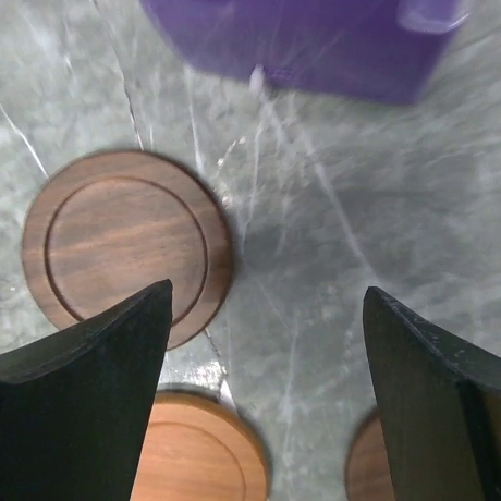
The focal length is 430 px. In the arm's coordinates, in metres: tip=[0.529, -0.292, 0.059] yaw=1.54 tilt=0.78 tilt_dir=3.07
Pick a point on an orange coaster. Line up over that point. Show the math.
Orange coaster: at (202, 454)
Spot straight below the gripper: (267, 273)
Offset right in the picture ≈ -0.029 m
Offset up in the picture ≈ -0.085 m
Picture right, in the arm's axes = (cos(yaw), sin(yaw)) = (cos(1.54), sin(1.54)) = (0.031, 1.000)
Picture up, in the arm's axes = (-sin(yaw), cos(yaw)) = (-1.000, 0.031)
Move = offset right × picture right + offset up × picture up = -0.029 × (0.031, 1.000) + (-0.085) × (-1.000, 0.031) = (0.084, -0.032) m
Goal = tip + move = (0.529, -0.292) + (0.084, -0.032) = (0.613, -0.324) m
Distance to move = √(0.084² + (-0.032)²) = 0.090 m
Lined up to begin with (within 0.02 m)? 0.090 ≥ 0.02, so no
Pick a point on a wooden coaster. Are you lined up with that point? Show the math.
Wooden coaster: at (124, 220)
Spot straight below the gripper: (267, 273)
Offset right in the picture ≈ -0.063 m
Offset up in the picture ≈ 0.022 m
Picture right, in the arm's axes = (cos(yaw), sin(yaw)) = (cos(1.54), sin(1.54)) = (0.031, 1.000)
Picture up, in the arm's axes = (-sin(yaw), cos(yaw)) = (-1.000, 0.031)
Move = offset right × picture right + offset up × picture up = -0.063 × (0.031, 1.000) + 0.022 × (-1.000, 0.031) = (-0.024, -0.062) m
Goal = tip + move = (0.529, -0.292) + (-0.024, -0.062) = (0.505, -0.354) m
Distance to move = √((-0.024)² + (-0.062)²) = 0.066 m
Lined up (within 0.02 m)? 0.066 ≥ 0.02, so no
